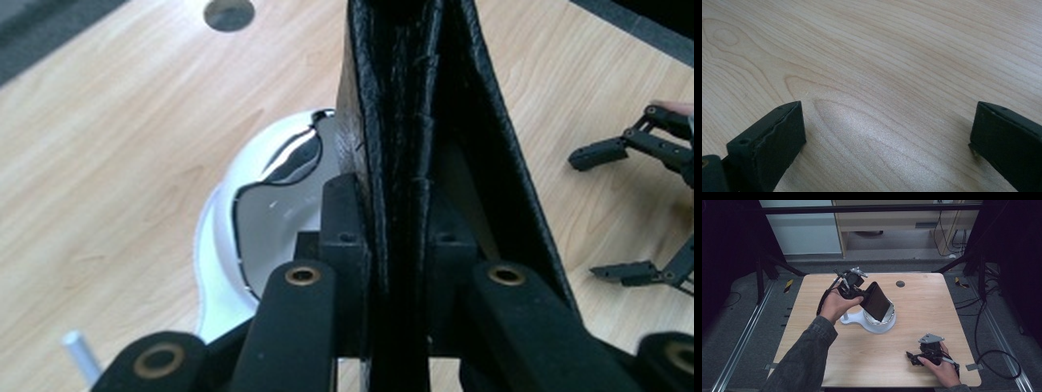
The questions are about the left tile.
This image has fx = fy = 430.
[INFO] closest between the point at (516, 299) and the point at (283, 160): point at (516, 299)
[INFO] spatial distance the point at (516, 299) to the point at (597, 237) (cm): 32.6
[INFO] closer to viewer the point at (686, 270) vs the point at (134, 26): point at (686, 270)
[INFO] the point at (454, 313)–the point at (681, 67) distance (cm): 48.4
